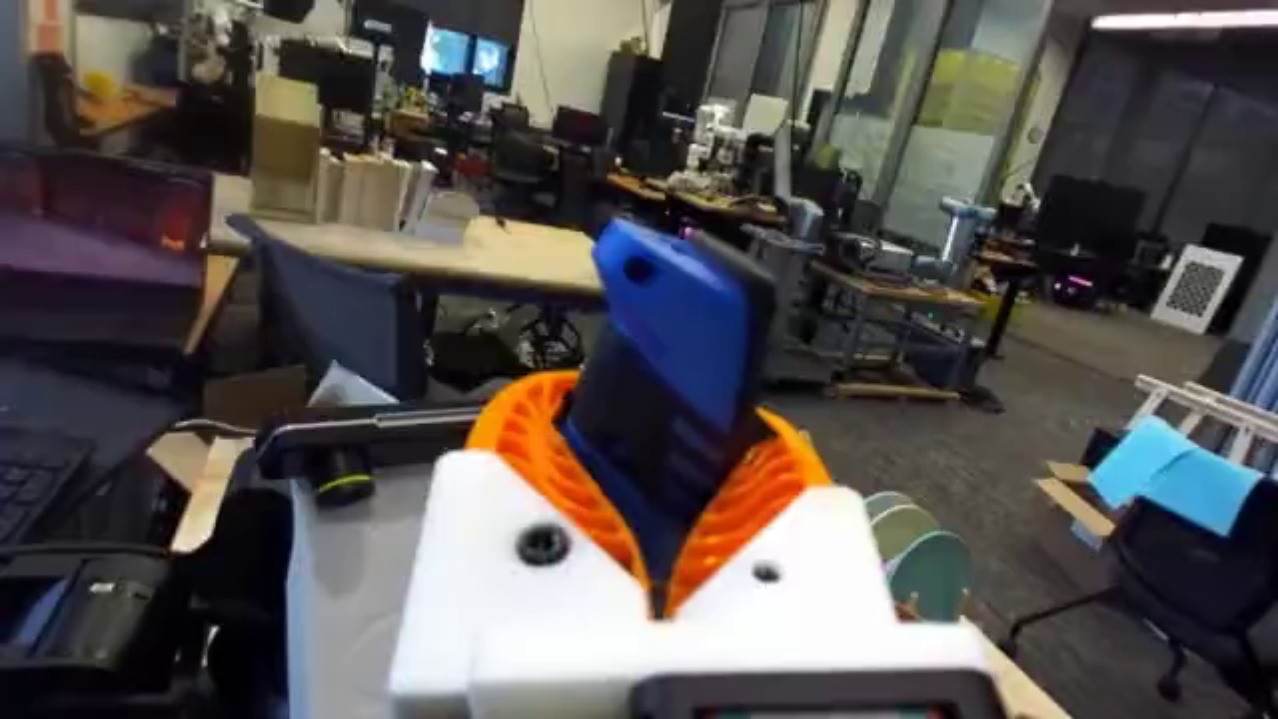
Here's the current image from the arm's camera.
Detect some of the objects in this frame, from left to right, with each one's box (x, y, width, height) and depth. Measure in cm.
1. black keyboard: [0, 427, 94, 118]; 60.3 cm
2. black office chair: [32, 52, 66, 98]; 222.5 cm
3. wooden desk: [76, 86, 102, 52]; 337.1 cm
4. wooden desk: [208, 176, 395, 132]; 202.9 cm
5. black office chair: [228, 216, 199, 183]; 135.2 cm
6. black office chair: [489, 132, 60, 88]; 416.7 cm
7. black monitor: [551, 106, 58, 42]; 470.7 cm
8. wooden desk: [607, 172, 60, 30]; 421.0 cm
9. wooden desk: [811, 260, 171, 52]; 373.8 cm
10. black office chair: [1000, 479, 278, 238]; 176.9 cm
11. black monitor: [1036, 176, 108, 84]; 568.2 cm
12. light blue cloth: [1090, 417, 172, 120]; 185.7 cm

